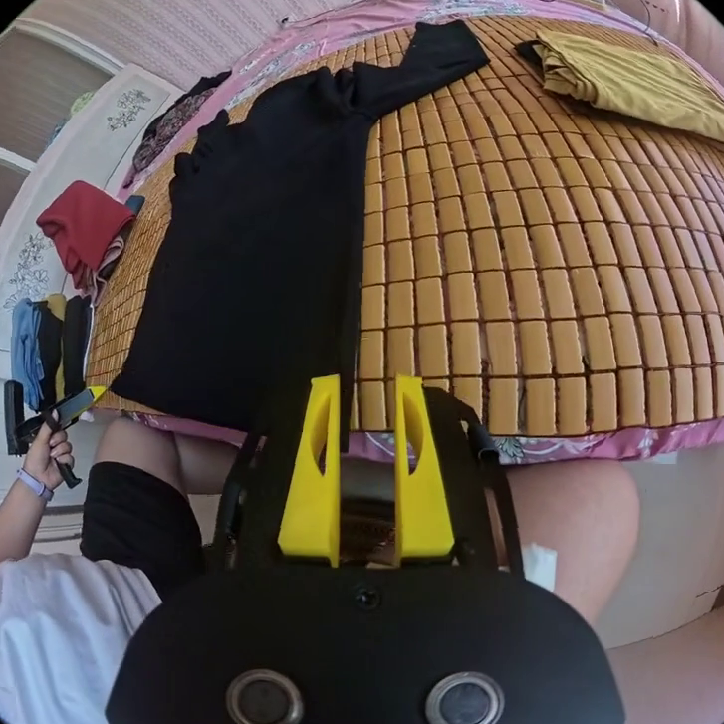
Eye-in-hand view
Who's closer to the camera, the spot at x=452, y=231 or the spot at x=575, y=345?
the spot at x=575, y=345
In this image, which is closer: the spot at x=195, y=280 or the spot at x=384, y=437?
the spot at x=384, y=437
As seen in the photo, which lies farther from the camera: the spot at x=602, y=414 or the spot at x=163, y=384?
the spot at x=163, y=384
